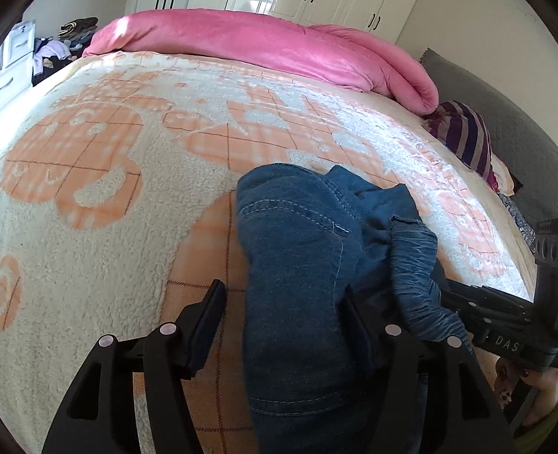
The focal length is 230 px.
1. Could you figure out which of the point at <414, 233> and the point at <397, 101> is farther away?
The point at <397, 101>.
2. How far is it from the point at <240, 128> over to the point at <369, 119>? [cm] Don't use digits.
Thirty-five centimetres.
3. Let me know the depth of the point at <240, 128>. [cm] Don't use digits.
Twenty-four centimetres.
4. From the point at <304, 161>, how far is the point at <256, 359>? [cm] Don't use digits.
Twenty centimetres.
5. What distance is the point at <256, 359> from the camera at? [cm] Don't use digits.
Seven centimetres.
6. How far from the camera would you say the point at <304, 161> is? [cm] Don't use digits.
Twenty-three centimetres.
